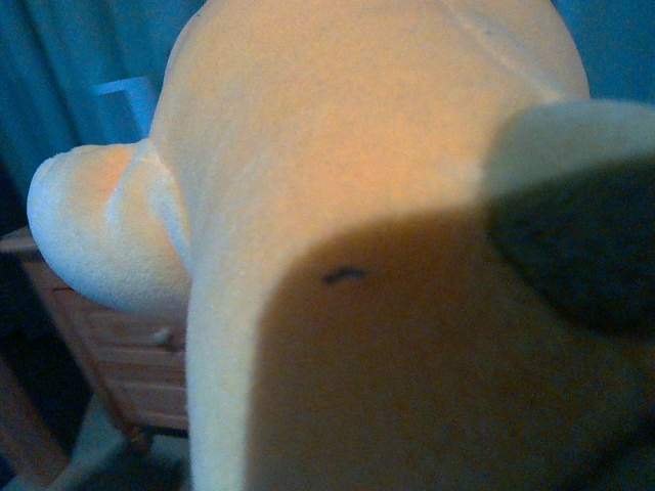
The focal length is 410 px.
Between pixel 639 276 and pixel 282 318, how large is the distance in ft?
0.191

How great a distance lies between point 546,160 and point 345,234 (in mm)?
36

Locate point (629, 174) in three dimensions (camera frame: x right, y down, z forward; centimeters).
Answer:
(4.7, -1.2, 6.2)

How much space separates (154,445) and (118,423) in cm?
9.3

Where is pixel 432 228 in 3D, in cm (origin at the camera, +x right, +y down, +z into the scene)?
(1.8, -0.4, 6.9)

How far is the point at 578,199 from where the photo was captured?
2.54 inches

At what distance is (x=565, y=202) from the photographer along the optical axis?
6.5cm

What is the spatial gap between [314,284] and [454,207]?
2.8cm

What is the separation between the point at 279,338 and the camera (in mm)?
73

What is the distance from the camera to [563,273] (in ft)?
0.219

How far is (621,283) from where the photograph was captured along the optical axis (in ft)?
0.210

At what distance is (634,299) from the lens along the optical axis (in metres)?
0.064

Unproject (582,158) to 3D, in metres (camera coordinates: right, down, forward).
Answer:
(0.041, -0.015, 0.066)

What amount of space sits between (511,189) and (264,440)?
6.0cm

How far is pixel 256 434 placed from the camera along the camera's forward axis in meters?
0.072

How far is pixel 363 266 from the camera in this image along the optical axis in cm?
7.1

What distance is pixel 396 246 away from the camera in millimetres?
70
